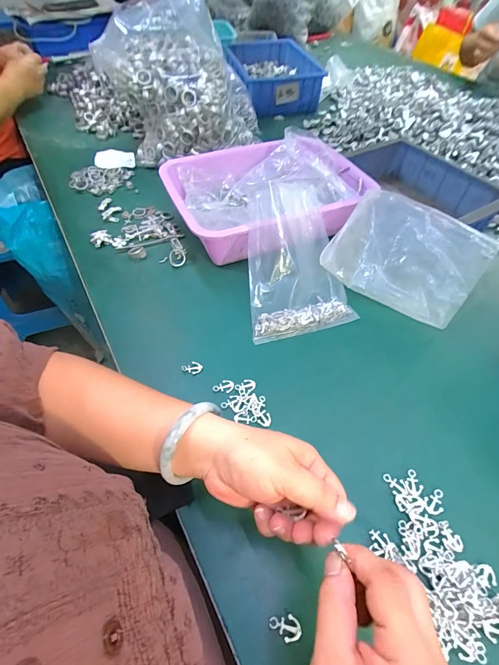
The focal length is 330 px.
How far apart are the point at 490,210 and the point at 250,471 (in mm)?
536

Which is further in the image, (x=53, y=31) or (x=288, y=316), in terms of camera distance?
(x=53, y=31)

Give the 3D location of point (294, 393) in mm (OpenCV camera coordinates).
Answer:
(52, 71, 386)

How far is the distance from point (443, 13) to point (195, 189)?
1874 mm

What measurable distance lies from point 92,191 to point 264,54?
70.6 centimetres

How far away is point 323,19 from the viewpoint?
129.0 centimetres

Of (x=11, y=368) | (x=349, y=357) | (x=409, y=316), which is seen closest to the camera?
(x=11, y=368)

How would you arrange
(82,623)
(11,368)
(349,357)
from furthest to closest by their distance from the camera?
(349,357) → (11,368) → (82,623)

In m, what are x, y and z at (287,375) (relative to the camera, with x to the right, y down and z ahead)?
(0.045, 0.053, 0.400)

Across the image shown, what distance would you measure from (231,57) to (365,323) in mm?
948

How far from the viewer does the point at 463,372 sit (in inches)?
16.00

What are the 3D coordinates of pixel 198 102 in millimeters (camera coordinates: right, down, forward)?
(-91, -410, 606)

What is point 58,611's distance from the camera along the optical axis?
145 millimetres

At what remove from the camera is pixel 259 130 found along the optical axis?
0.841m

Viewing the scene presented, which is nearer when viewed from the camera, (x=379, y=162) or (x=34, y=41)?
(x=379, y=162)

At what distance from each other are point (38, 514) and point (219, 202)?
0.520m

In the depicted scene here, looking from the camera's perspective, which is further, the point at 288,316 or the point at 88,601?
the point at 288,316

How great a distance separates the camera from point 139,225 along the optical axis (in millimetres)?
569

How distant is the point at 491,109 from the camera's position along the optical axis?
26.47 inches

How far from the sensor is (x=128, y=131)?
79.0 centimetres

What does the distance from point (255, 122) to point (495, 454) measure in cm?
81.8

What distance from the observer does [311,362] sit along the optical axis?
413 millimetres

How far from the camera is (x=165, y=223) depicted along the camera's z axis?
1.888 ft
